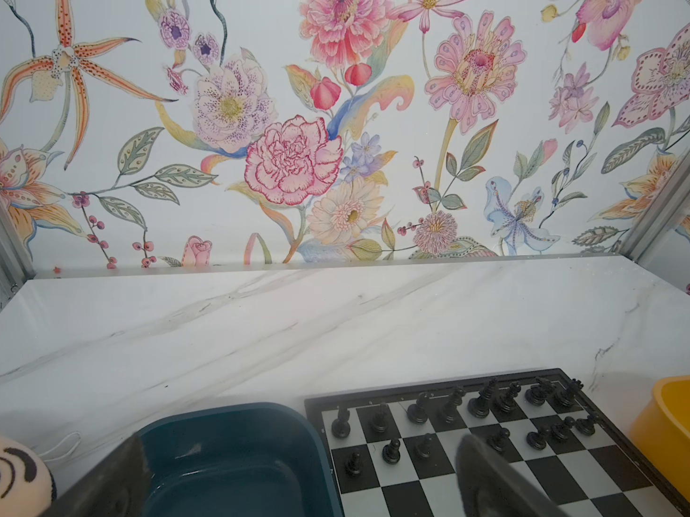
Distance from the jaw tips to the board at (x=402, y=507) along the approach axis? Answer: Approximately 0.090 meters.
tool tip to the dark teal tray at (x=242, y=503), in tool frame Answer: Left: 0.049 meters; down: 0.195 meters; forward: 0.098 meters.
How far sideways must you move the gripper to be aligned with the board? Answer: Right: 0.084 meters.
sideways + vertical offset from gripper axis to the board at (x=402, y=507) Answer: Right: 0.084 meters; down: 0.189 meters.
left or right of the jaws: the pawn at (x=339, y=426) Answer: Right.
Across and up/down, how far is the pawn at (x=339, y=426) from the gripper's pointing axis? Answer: Right: 0.039 meters; down: 0.171 meters.
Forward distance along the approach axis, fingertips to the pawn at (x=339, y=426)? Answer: Approximately 0.150 meters.
